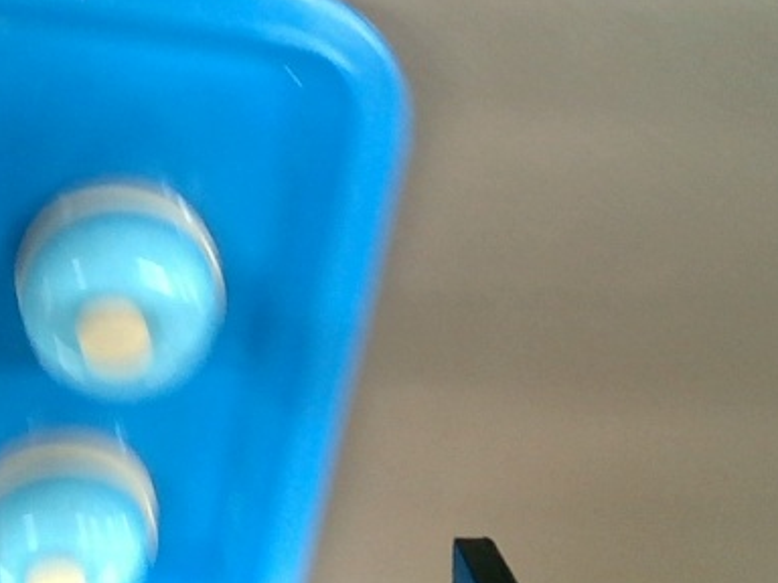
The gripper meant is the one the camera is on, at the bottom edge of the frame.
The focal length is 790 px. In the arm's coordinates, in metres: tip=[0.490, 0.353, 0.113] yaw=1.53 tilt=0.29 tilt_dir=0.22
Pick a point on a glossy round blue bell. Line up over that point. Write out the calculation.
Glossy round blue bell: at (63, 515)
Where the gripper would land: (212, 317)
Offset right in the image ≈ -0.051 m
Offset up in the image ≈ -0.052 m
Image right, in the arm's axes = (cos(yaw), sin(yaw)) = (cos(1.53), sin(1.53)) = (0.041, 0.999)
Image up, in the arm's axes = (-sin(yaw), cos(yaw)) = (-0.999, 0.041)
Move = offset right × image right + offset up × image up = -0.051 × (0.041, 0.999) + (-0.052) × (-0.999, 0.041) = (0.050, -0.053) m
Target = tip + move = (0.490, 0.353) + (0.050, -0.053) = (0.540, 0.300) m
Length of the move = √(0.050² + (-0.053)²) = 0.073 m
Lined up to begin with (within 0.02 m)? 0.073 ≥ 0.02, so no
